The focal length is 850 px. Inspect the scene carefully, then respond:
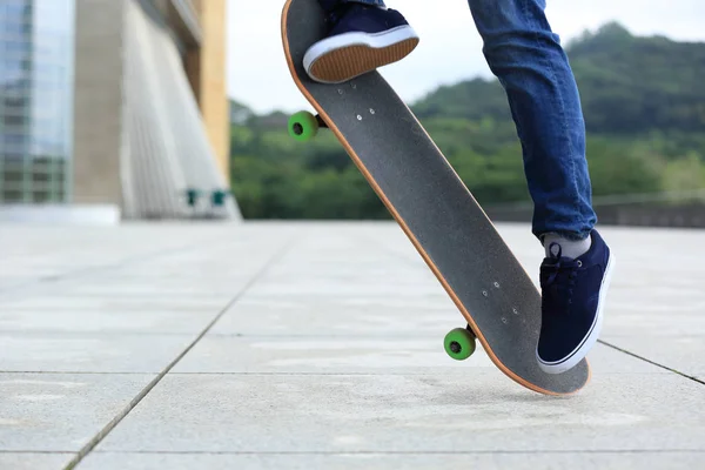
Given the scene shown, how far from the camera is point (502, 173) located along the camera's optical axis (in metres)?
60.0

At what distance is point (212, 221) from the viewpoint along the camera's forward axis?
3219 cm

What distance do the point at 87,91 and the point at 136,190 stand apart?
3.52 m

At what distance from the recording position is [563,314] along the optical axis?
6.14ft

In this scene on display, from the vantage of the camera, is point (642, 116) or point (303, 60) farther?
point (642, 116)

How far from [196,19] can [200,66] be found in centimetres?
265

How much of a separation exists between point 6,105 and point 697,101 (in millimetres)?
48484

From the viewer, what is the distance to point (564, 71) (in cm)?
189

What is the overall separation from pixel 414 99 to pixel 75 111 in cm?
4235

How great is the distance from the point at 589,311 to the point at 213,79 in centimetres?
4413

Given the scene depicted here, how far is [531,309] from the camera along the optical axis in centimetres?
211

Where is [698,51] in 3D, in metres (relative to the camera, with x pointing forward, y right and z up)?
(56.84, 23.17, 12.31)

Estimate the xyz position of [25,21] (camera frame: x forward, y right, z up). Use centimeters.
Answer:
(2442, -941, 613)

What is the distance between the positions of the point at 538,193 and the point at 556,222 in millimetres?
75

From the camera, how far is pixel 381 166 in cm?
206

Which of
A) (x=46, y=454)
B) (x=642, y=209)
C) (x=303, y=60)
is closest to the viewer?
(x=46, y=454)

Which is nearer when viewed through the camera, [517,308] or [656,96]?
[517,308]

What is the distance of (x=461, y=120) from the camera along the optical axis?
64.5m

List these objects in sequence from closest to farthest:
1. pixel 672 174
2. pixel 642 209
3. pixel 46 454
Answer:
pixel 46 454
pixel 642 209
pixel 672 174

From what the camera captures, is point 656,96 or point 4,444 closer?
point 4,444

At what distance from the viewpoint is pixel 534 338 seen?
81.4 inches

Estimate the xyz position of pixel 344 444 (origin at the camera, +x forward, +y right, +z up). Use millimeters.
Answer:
(1536, -14, -379)

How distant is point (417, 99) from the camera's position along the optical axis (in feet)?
214
